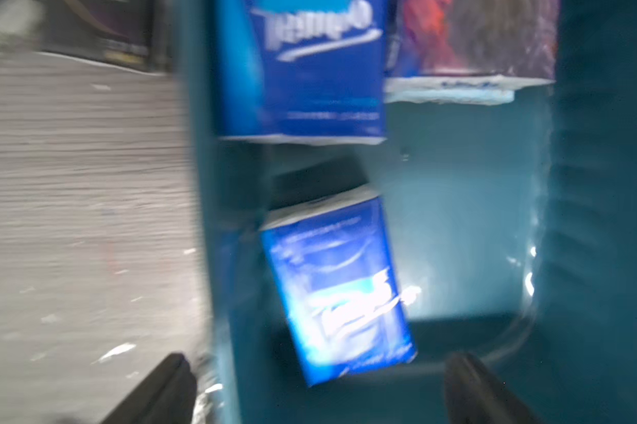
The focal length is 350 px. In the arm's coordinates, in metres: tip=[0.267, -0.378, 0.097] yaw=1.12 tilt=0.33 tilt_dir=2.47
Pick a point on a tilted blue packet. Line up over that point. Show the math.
Tilted blue packet: pixel (339, 294)
Spot straight below the gripper: (303, 295)
Error right in the picture ≈ 0.014 m
Error up in the picture ≈ 0.000 m
Picture right, in the arm's axes = (cos(yaw), sin(yaw)) = (cos(1.12), sin(1.12)) = (0.436, 0.900)
Picture up, in the arm's axes = (-sin(yaw), cos(yaw)) = (-0.900, 0.436)
Move = error right × picture right + error up × picture up = 0.014 × (0.436, 0.900) + 0.000 × (-0.900, 0.436) = (0.006, 0.013) m
Goal = tip + move = (0.267, -0.378) + (0.006, 0.013) = (0.273, -0.365) m
Distance to move = √(0.006² + 0.013²) = 0.014 m
Lined up already (within 0.02 m)? 0.014 < 0.02, so yes
